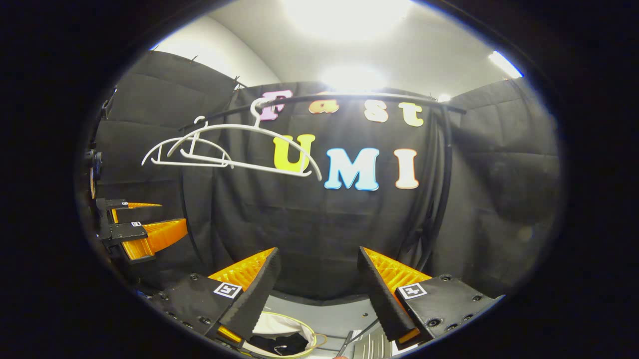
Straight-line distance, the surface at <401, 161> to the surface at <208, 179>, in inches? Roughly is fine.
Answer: 53 inches
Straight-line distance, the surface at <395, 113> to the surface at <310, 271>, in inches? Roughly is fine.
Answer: 56 inches
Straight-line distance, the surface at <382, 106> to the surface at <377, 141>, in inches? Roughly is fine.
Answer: 14 inches
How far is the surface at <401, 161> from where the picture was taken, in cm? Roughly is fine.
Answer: 94 centimetres
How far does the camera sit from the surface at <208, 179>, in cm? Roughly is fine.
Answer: 96 centimetres
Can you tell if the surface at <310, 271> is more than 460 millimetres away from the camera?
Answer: Yes
